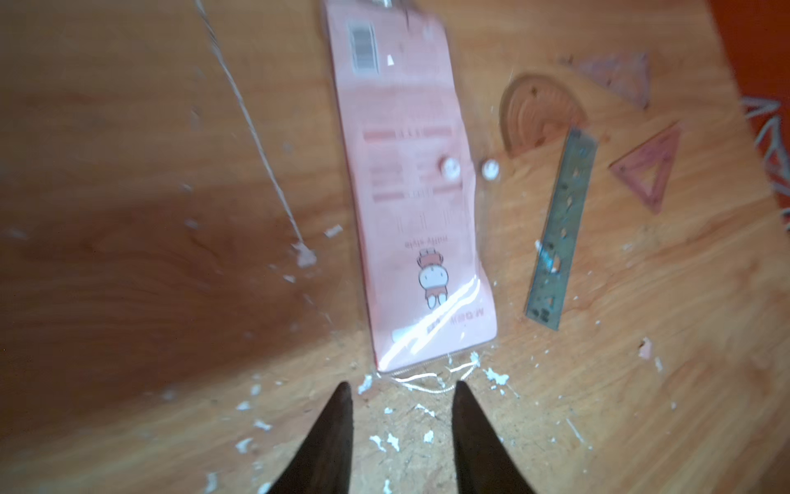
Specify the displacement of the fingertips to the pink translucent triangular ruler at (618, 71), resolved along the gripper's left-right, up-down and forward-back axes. 8.6 in right, 4.1 in up, 10.0 in forward
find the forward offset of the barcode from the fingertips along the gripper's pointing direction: ~6.0 in
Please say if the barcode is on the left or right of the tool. left
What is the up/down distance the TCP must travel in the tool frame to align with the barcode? 4.6 in up
